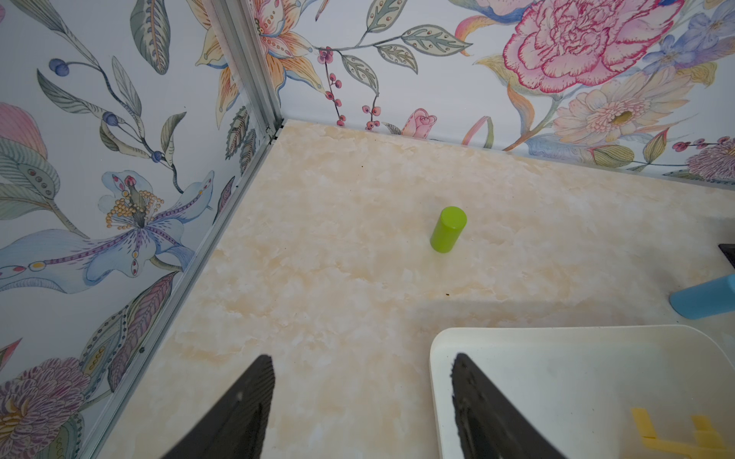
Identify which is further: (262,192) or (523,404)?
(262,192)

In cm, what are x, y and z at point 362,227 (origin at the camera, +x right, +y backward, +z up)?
(-0.3, -34.9, -0.5)

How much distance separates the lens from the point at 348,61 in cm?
39.1

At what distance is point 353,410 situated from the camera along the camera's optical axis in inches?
9.72

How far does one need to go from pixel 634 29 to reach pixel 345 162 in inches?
14.80

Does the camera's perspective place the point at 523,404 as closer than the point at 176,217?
Yes

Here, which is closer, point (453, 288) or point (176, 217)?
point (453, 288)

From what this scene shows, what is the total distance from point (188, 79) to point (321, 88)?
19.3 centimetres

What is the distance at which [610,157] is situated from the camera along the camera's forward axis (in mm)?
422

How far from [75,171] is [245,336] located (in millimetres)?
212

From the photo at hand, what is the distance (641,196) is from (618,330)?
0.792 feet

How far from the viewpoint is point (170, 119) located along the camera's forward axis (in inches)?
12.26

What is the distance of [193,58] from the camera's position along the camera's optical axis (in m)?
0.33

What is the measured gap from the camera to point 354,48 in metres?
0.37

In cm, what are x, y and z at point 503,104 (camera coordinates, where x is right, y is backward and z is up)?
(21.3, -39.1, 16.9)

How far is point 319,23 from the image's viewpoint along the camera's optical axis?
360 mm

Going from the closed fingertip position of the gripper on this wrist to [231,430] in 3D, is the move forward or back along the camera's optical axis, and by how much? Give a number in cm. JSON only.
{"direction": "back", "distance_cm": 2.9}

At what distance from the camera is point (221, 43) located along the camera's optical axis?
0.36 metres

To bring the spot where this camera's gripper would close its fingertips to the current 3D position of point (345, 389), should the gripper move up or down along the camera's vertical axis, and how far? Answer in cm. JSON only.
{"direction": "down", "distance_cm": 10.4}

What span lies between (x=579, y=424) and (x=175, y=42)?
56.4 cm

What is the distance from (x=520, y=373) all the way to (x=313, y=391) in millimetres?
209

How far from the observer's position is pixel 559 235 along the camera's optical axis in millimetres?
344

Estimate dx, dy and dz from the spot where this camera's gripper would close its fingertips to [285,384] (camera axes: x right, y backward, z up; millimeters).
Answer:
(-79, -163, -101)

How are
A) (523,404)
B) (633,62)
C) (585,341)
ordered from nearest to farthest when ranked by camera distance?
1. (523,404)
2. (585,341)
3. (633,62)

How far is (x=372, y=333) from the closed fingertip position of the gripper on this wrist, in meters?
0.20

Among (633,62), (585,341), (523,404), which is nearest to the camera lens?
(523,404)

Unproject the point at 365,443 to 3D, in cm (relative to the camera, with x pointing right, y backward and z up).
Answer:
(0.1, -23.5, -18.8)
